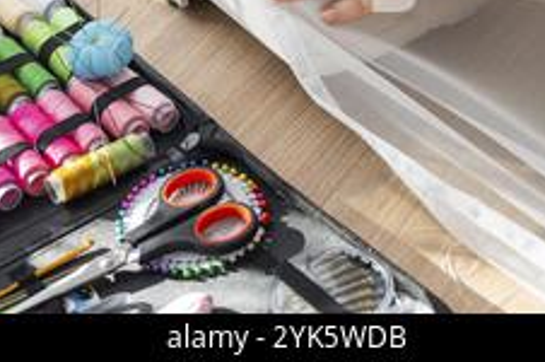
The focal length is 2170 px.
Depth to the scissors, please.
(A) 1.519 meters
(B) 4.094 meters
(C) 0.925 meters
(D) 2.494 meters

C

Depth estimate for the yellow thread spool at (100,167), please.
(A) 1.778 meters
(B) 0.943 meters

B

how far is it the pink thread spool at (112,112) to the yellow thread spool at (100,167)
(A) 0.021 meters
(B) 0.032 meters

B

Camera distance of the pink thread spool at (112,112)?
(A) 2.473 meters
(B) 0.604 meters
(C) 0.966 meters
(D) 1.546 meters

C

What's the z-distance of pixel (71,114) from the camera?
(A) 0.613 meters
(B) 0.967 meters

B

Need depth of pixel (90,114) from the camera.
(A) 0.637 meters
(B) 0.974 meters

B

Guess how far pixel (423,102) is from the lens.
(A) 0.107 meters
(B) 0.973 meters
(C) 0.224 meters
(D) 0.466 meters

B

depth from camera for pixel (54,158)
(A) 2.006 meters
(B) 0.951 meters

B

